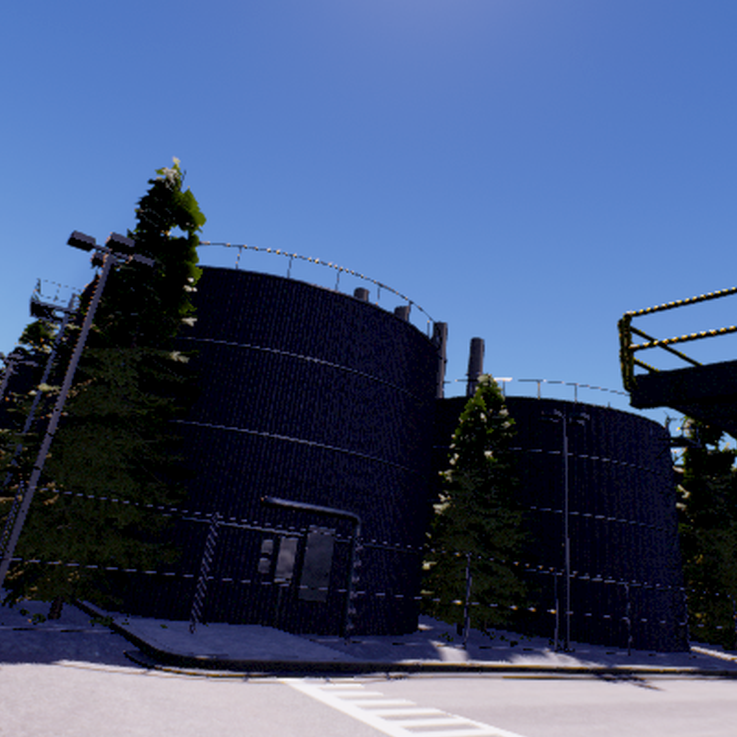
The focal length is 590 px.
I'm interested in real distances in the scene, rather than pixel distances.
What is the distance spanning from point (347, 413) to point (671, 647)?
23759mm

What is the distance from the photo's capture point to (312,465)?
72.9 feet

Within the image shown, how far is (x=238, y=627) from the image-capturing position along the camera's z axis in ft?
63.2

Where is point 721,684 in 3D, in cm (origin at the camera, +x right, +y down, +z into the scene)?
(1334, 1170, 2450)

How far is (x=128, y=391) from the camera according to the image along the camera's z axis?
17.9m

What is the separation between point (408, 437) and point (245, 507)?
7800 mm

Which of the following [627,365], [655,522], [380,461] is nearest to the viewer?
[627,365]

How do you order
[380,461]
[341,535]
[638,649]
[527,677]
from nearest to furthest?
[527,677], [341,535], [380,461], [638,649]

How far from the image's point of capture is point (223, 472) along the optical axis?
21135 mm

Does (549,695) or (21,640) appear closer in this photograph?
(21,640)

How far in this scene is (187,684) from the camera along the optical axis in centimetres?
1262

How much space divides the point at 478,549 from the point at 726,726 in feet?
39.3

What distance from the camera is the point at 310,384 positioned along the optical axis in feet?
74.8

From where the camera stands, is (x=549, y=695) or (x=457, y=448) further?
(x=457, y=448)

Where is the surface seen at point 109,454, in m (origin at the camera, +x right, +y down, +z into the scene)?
(-7.45, 2.35, 17.43)

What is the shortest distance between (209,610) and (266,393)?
7.16 m

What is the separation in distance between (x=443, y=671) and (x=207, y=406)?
11229mm

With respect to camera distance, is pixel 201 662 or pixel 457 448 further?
pixel 457 448

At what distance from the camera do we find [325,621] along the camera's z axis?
21.5 m

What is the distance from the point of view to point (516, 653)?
24125mm

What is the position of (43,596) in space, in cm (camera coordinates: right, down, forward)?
(-834, 569, 1607)

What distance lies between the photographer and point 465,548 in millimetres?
27496

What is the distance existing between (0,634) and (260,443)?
933cm
